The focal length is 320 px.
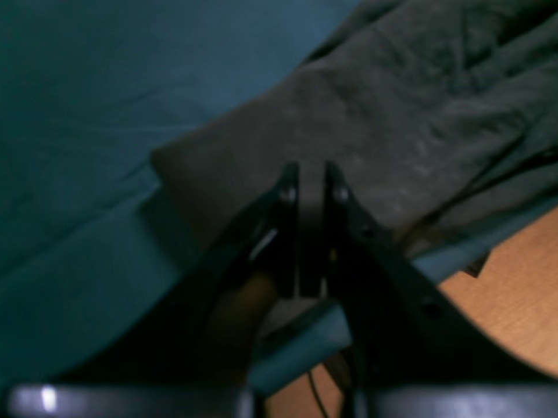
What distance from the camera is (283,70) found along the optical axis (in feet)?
0.736

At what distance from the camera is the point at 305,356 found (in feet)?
0.685

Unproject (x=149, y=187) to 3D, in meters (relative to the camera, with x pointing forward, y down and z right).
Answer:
(0.232, -0.015, -0.090)

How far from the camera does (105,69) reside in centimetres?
24.3

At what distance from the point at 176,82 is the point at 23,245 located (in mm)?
159

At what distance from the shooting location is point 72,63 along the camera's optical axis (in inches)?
9.70

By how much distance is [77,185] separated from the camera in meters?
0.239

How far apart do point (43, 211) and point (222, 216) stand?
0.151 metres

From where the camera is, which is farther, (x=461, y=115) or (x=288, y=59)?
(x=288, y=59)

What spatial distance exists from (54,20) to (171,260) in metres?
0.199

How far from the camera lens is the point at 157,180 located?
0.232 metres

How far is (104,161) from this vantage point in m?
0.238

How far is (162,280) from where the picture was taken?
0.225m

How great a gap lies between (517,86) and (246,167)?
0.529 ft

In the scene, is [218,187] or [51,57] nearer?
[218,187]

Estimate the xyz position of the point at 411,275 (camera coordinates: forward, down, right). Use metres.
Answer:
(0.067, 0.015, 0.029)

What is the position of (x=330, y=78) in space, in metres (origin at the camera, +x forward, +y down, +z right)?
(0.171, -0.071, 0.028)

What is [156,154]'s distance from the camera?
0.186m

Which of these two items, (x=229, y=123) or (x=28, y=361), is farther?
(x=28, y=361)

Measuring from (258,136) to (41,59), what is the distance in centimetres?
19.2

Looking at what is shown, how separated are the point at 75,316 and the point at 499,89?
309 mm
